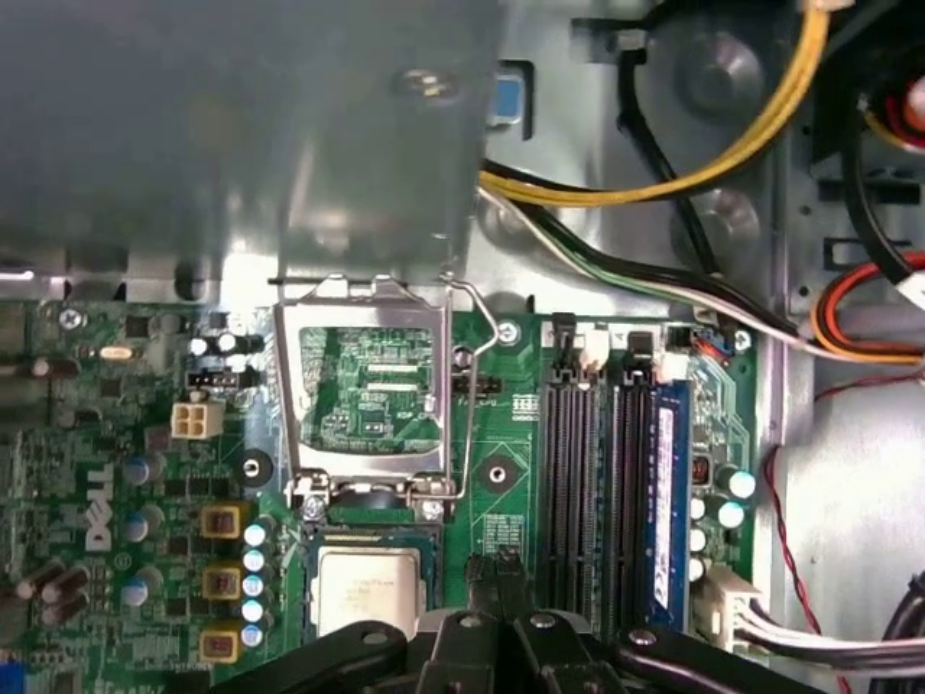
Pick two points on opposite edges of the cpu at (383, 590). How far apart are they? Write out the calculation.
Actual size ≈ 3.4 cm
Edges: (311, 588), (425, 592)
Apparent size = √((425 - 311)² + (592 - 588)²) = 114 px
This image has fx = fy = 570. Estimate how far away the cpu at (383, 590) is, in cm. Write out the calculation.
Depth = focal length × actual size / apparent size = 570 × 3.4 / 114 = 17.0 cm
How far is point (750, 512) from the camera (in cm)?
17.7
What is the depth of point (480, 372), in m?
0.18
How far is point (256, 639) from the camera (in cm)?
16.6
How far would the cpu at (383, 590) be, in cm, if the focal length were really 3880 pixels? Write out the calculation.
Depth = focal length × actual size / apparent size = 3880 × 3.4 / 114 = 115.7 cm
